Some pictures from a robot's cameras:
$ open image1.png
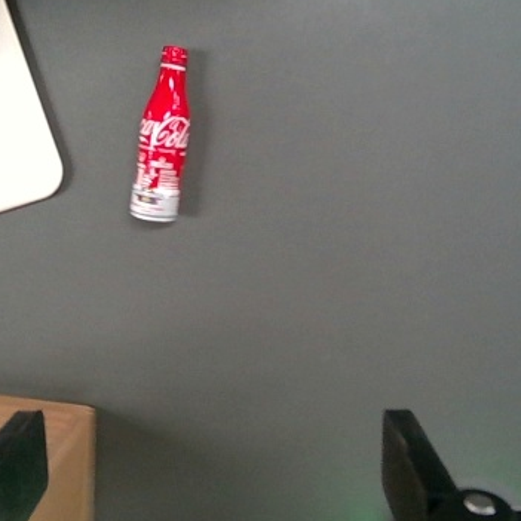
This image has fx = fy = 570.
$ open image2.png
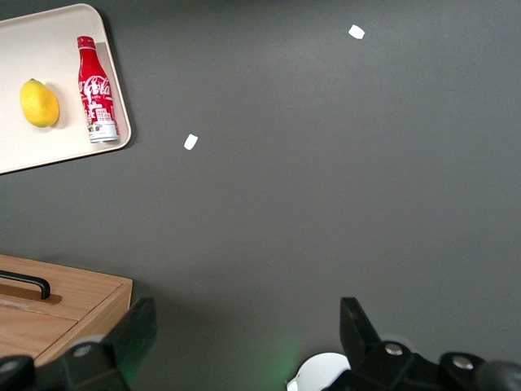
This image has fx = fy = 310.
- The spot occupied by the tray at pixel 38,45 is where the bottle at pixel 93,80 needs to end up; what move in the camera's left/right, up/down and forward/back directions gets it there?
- left: 12.1 cm, up: 8.0 cm, forward: 3.1 cm
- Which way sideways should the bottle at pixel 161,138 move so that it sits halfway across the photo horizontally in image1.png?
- right
